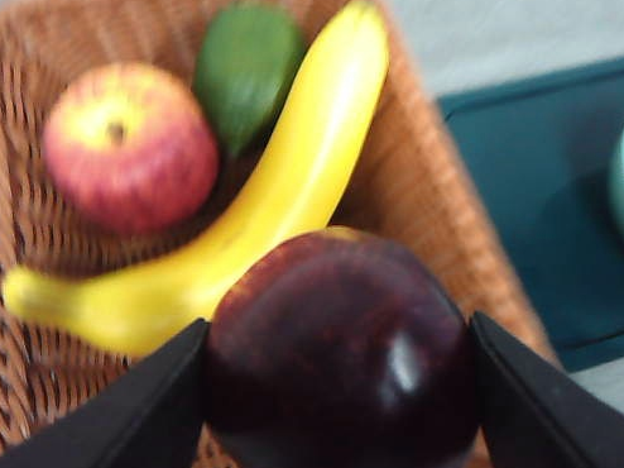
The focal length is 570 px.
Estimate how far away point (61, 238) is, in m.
0.25
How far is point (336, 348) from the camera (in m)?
0.09
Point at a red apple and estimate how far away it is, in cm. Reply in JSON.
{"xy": [129, 147], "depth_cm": 24.1}
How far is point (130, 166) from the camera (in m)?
0.24
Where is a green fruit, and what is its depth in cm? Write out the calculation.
Position in the image: (248, 67)
Edges: (198, 58), (286, 95)
Apparent size = sqrt((286 - 198)**2 + (95 - 58)**2) = 95 px
Actual size ~ 4.8 cm
Depth = focal length * actual size / apparent size = 570 * 4.8 / 95 = 28.8 cm
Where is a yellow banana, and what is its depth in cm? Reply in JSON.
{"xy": [272, 208], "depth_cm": 25.4}
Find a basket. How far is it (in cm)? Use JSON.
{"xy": [18, 257], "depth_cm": 23.1}
